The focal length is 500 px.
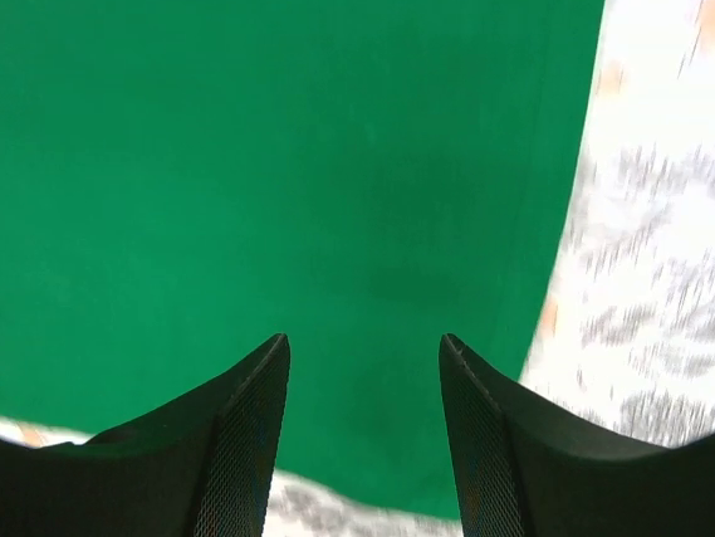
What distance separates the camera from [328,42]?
209 millimetres

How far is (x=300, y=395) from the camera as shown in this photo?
0.808ft

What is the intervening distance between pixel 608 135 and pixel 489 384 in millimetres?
145

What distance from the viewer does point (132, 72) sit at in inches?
9.11

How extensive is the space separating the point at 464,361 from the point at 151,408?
211 millimetres

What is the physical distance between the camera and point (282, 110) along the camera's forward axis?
0.221 meters

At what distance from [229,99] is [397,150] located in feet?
0.262

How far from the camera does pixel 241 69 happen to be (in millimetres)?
220

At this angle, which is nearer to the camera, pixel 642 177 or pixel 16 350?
pixel 642 177

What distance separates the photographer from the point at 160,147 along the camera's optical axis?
23.7cm

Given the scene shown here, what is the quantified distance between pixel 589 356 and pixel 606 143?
0.091 m

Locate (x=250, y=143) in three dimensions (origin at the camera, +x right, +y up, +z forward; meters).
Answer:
(-0.049, 0.057, 0.227)

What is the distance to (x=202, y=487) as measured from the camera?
73 mm

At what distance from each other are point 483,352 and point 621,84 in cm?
12.4

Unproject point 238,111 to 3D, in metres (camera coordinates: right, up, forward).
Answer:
(-0.054, 0.071, 0.225)

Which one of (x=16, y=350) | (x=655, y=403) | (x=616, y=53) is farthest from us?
(x=16, y=350)

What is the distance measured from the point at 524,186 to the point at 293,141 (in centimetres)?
10.3

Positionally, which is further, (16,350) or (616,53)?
(16,350)

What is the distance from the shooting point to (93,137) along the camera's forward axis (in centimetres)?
24.3

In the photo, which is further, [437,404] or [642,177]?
[437,404]

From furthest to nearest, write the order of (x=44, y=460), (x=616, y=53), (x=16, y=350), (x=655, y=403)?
(x=16, y=350)
(x=655, y=403)
(x=616, y=53)
(x=44, y=460)

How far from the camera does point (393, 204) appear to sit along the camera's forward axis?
219mm

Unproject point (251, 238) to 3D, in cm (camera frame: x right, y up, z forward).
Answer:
(-5.0, 1.4, 23.6)
